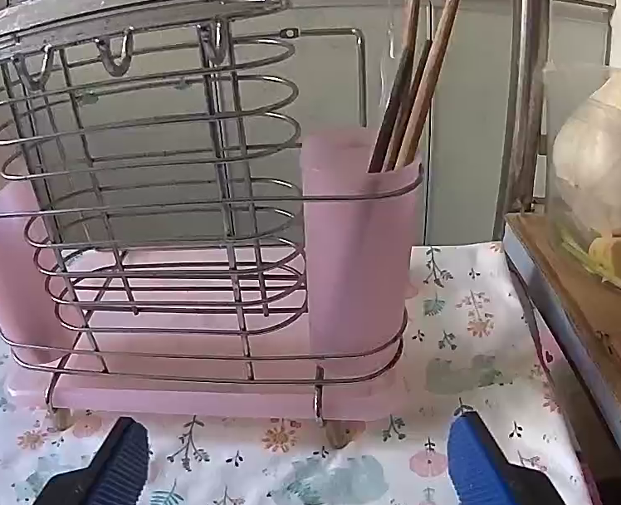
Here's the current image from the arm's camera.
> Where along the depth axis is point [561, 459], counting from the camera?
10.0 in
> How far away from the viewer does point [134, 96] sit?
35.1 in
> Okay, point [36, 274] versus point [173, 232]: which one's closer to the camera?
point [36, 274]
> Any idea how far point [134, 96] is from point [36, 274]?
27.8 in
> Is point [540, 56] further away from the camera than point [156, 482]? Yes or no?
yes
